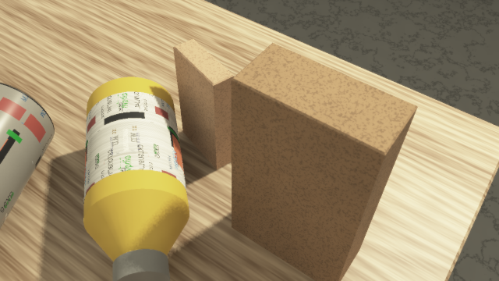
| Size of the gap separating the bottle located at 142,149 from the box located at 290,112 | 3 cm |
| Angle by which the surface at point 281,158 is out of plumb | 0° |
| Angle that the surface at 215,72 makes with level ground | 0° |
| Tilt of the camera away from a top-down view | 42° |
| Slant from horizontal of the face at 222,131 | 90° |
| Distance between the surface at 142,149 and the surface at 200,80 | 6 cm |
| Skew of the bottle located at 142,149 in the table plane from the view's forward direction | 13° |
